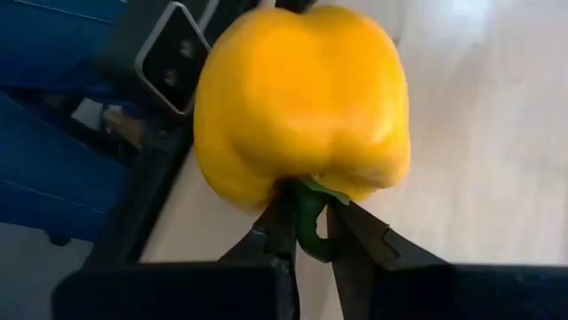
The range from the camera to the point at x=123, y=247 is 0.150m.
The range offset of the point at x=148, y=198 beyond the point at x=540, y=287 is 0.122m.
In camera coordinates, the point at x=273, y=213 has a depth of 0.083m.
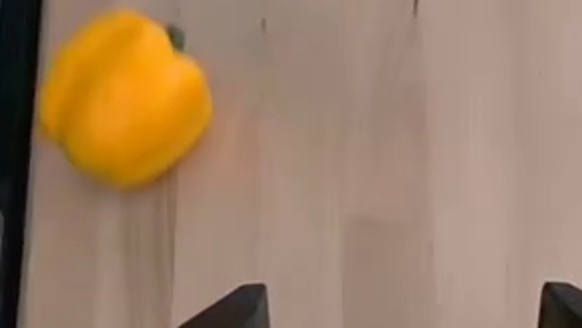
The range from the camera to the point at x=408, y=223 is 0.337m.
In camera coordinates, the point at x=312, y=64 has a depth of 0.373m.
